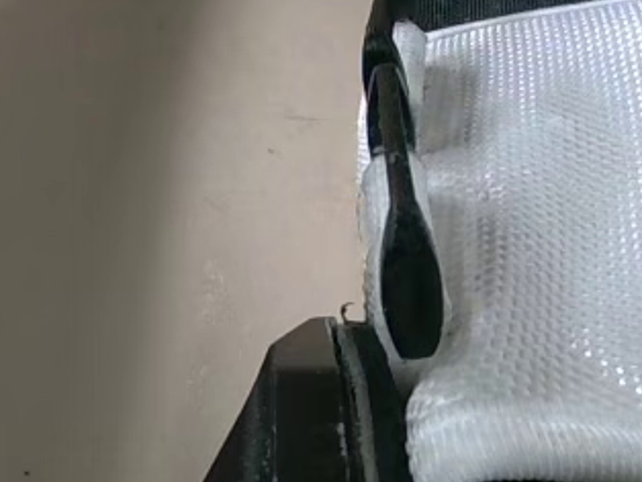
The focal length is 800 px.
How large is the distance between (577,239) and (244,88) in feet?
0.372

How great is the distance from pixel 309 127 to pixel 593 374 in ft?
0.366

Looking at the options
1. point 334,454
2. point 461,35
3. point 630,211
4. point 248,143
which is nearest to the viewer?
point 334,454

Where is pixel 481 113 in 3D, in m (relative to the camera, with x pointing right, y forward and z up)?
(0.022, 0.112, 0.018)

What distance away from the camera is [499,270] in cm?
8.4

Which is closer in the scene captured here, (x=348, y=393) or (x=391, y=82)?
(x=348, y=393)

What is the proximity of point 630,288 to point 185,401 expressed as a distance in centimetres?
8.5

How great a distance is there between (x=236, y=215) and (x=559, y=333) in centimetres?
9.8

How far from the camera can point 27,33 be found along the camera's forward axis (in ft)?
0.720

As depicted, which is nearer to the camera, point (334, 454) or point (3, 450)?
point (334, 454)

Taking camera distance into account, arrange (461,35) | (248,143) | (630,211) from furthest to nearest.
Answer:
(248,143) > (461,35) > (630,211)

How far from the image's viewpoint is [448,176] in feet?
0.334

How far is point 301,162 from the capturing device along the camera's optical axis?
0.548ft

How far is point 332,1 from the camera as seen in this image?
19.3cm

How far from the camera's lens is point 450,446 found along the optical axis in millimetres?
62

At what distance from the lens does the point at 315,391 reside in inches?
2.68

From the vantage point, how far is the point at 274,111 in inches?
7.02

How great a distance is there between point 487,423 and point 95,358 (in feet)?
0.343

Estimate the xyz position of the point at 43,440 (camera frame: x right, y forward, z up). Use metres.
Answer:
(-0.050, 0.142, -0.036)

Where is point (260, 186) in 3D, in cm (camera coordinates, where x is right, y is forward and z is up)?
(-1.3, 16.7, 1.1)

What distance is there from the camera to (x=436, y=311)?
7.7 centimetres

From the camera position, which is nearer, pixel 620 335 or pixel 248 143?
pixel 620 335
